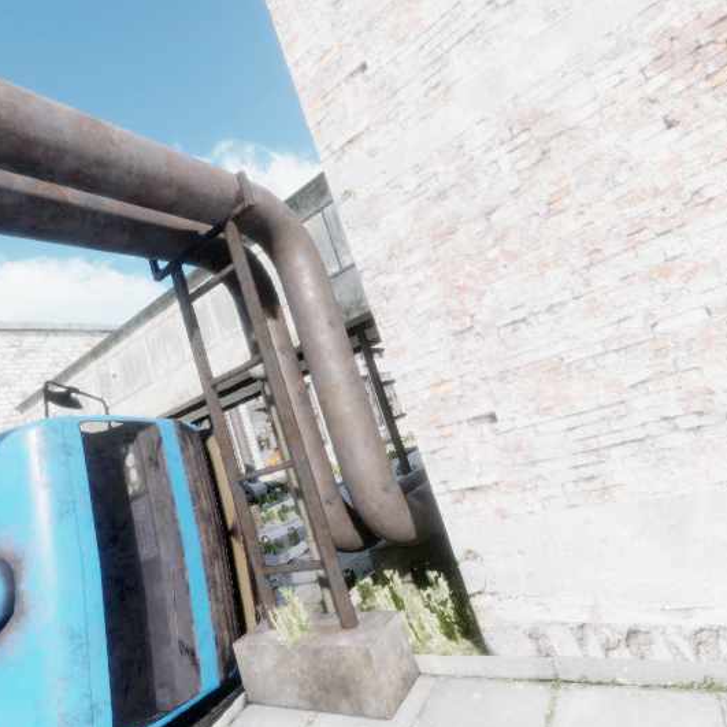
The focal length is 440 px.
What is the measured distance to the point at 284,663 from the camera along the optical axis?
4.08 meters

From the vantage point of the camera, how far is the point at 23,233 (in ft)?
12.1

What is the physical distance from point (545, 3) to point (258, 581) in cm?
573

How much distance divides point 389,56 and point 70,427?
4.59 meters

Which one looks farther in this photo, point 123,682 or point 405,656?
point 123,682

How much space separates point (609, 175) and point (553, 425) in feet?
6.15

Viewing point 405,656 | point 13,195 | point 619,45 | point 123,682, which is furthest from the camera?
point 123,682

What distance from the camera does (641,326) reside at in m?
3.21

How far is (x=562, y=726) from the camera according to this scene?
2979mm

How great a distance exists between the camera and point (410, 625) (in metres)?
4.68

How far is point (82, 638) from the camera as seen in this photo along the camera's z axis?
3.40 metres

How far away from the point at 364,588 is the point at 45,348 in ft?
66.1

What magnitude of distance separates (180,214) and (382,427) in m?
37.8

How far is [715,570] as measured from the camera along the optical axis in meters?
3.06

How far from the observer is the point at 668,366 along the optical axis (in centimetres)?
314

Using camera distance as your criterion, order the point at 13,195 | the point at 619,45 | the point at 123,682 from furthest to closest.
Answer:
1. the point at 123,682
2. the point at 13,195
3. the point at 619,45

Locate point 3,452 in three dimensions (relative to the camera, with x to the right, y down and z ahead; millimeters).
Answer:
(-3217, 795, 3733)

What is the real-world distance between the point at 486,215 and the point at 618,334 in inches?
54.5

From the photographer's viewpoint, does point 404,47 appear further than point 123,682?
No

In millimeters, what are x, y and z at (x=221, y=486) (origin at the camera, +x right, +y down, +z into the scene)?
(-1950, 1680, 5840)

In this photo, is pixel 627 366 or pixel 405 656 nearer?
pixel 627 366

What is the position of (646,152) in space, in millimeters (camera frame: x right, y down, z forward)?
(1945, -1452, 3156)

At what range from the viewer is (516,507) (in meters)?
3.70
